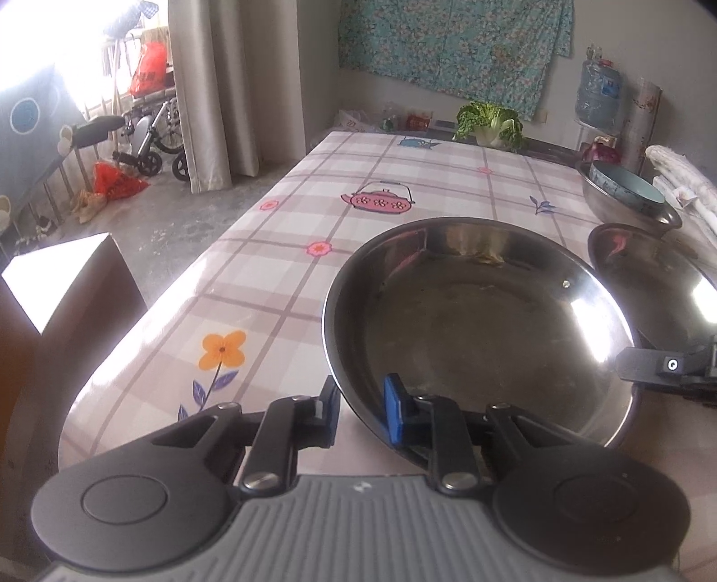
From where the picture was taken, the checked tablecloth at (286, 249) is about 27.8 centimeters away.
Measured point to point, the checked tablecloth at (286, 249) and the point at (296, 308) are 7.2 centimeters apart.
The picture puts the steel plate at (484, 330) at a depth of 19.4 centimeters.
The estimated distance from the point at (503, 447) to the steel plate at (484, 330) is 12.9 centimeters.
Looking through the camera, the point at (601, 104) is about 127.8 centimeters away.
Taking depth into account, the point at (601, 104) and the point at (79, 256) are 223.9 centimeters apart.
